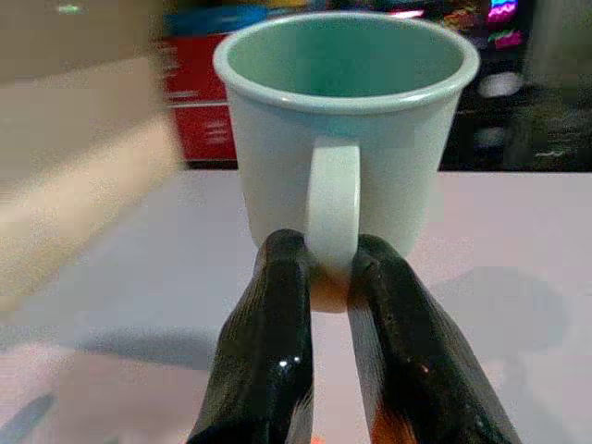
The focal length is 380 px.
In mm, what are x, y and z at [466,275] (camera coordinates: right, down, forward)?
(158, 51, 348)

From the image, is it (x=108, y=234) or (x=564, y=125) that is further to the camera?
(x=564, y=125)

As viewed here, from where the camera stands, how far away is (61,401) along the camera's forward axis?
0.27 metres

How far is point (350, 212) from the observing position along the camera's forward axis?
0.08 metres

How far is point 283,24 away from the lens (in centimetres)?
14.3

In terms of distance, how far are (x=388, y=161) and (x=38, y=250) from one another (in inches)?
18.81

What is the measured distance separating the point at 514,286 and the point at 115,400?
33.2cm

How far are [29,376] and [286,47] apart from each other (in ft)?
1.01

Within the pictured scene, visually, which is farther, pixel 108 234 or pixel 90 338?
pixel 108 234

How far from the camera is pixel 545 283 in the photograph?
1.081 ft

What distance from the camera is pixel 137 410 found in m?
0.25

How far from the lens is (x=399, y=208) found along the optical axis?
0.12 meters

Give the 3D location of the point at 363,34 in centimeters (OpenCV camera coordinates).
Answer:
(2.7, -7.4, 14.9)

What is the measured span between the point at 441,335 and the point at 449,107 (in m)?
0.07

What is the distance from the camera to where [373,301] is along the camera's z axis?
0.222ft

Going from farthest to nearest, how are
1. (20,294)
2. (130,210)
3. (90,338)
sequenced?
1. (130,210)
2. (20,294)
3. (90,338)

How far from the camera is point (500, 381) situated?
0.25 m
